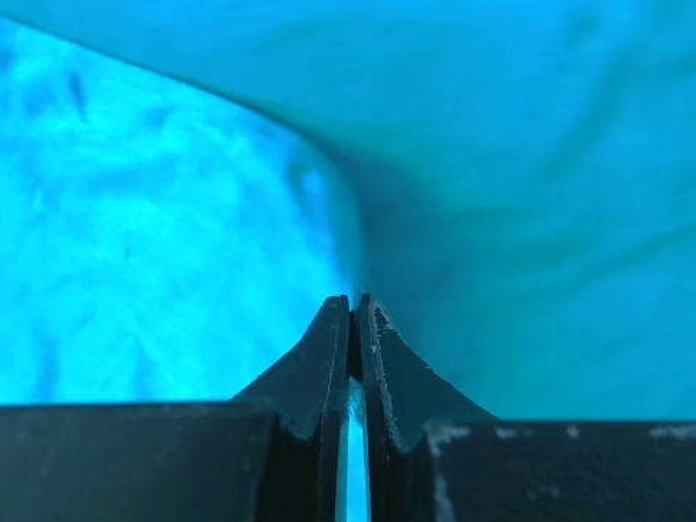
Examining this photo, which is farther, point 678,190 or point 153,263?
point 153,263

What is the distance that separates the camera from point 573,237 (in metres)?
0.198

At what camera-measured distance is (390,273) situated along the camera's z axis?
0.209 metres

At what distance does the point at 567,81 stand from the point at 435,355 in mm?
109

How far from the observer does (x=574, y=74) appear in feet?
0.591

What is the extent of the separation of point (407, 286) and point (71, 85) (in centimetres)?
13.8

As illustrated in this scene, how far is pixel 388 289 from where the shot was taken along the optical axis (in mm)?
211

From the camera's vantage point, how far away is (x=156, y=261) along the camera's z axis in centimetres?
21.7

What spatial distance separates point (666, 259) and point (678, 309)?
20mm

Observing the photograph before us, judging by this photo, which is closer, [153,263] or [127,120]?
[127,120]

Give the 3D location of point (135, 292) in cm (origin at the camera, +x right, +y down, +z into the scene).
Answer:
(-8.3, 1.2, 22.2)

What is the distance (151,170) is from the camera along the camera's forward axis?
0.202m

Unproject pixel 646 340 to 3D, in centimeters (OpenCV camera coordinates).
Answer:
(11.1, 2.9, 20.7)

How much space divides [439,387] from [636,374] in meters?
0.159

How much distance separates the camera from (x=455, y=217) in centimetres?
20.0

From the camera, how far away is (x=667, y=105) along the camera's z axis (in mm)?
180

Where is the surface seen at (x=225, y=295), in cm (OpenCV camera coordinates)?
(-4.7, 1.3, 21.7)

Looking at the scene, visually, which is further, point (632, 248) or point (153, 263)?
point (153, 263)

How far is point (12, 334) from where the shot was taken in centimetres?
23.6

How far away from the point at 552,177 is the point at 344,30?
8.6cm

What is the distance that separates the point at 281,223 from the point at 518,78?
94mm
